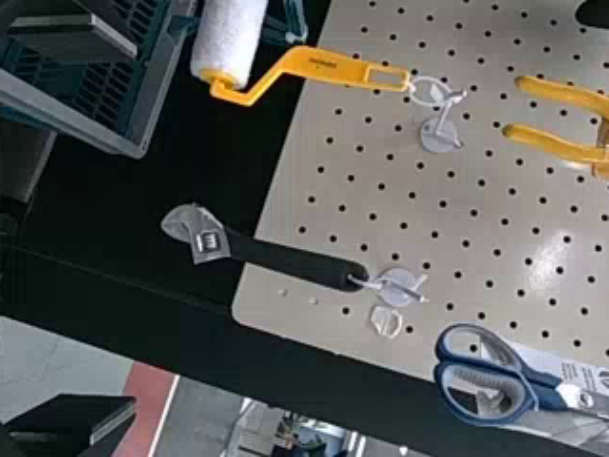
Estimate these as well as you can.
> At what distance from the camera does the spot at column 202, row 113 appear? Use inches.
17.6 in
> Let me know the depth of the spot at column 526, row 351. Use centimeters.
28.3 cm
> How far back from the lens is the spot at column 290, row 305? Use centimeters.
36.7 cm
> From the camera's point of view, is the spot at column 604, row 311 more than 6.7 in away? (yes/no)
yes
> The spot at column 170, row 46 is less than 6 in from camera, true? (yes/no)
no
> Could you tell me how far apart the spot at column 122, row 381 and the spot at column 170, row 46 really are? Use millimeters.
2544 mm
